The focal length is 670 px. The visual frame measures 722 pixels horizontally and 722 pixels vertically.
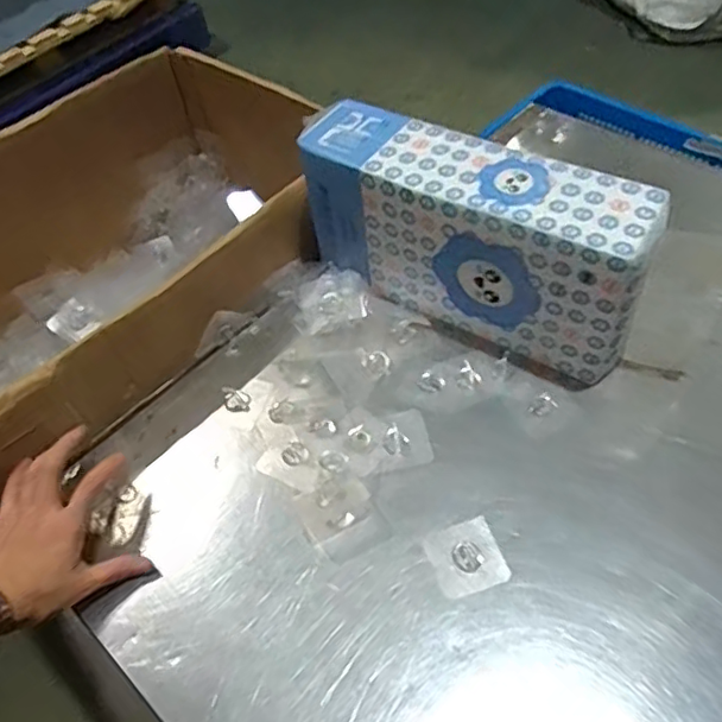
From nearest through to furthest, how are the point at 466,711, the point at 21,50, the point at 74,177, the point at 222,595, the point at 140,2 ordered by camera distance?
the point at 466,711 < the point at 222,595 < the point at 74,177 < the point at 21,50 < the point at 140,2

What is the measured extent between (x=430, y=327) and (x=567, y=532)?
0.789ft

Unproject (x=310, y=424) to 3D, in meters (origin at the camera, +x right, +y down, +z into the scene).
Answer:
(-0.046, 0.058, 0.610)

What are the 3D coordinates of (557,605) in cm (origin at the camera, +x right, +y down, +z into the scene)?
(14.5, 18.0, 49.5)

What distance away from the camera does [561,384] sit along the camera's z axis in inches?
25.22

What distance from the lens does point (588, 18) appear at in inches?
96.20

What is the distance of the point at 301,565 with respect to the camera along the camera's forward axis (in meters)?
0.536

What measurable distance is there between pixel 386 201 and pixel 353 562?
313 mm

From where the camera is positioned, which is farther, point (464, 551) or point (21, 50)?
point (21, 50)

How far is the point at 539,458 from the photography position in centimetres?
57.2

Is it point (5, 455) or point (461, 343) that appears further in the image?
point (461, 343)

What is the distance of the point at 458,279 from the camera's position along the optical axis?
61.8 cm

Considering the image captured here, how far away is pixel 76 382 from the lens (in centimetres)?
58.7

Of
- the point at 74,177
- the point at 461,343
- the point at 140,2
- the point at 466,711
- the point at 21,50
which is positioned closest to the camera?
the point at 466,711

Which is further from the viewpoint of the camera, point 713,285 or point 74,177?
point 74,177

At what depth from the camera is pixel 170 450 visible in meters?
0.625

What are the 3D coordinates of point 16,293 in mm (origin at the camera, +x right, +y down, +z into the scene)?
(-464, -90, 904)

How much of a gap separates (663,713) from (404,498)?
23.6 cm

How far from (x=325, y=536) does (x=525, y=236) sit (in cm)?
29.2

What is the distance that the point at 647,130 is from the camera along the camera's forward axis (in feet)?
4.742

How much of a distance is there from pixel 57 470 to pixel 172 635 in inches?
6.39

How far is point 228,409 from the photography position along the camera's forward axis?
639mm

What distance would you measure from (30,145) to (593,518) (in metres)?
0.777
